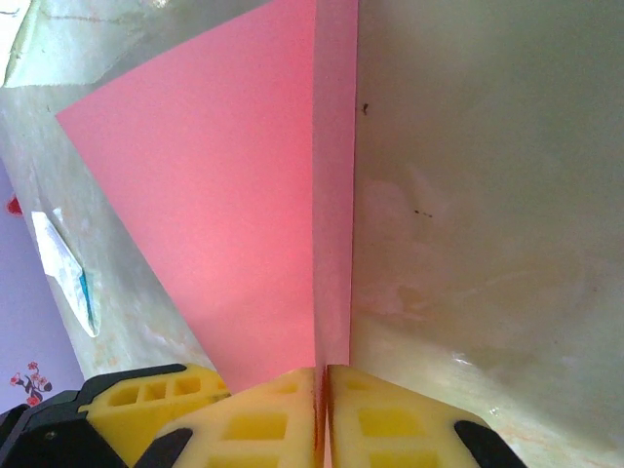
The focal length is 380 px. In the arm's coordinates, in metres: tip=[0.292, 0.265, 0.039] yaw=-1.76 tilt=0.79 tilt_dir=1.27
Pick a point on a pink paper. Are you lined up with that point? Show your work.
Pink paper: at (193, 143)
Going straight down, the gripper lands at: (384, 337)
Error right in the picture: about -0.068 m
Error up in the picture: about 0.052 m
Picture right, in the arm's axes = (cos(yaw), sin(yaw)) = (cos(-1.76), sin(-1.76)) = (-0.188, -0.982)
Picture up, in the arm's axes = (-sin(yaw), cos(yaw)) = (0.982, -0.188)
Move = error right * picture right + error up * picture up = -0.068 * (-0.188, -0.982) + 0.052 * (0.982, -0.188) = (0.064, 0.057) m
New position = tip + move = (0.292, 0.265) + (0.064, 0.057) = (0.356, 0.322) m
Distance to move = sqrt(0.064^2 + 0.057^2) = 0.086 m
Lined up (within 0.02 m)? 0.086 >= 0.02, so no
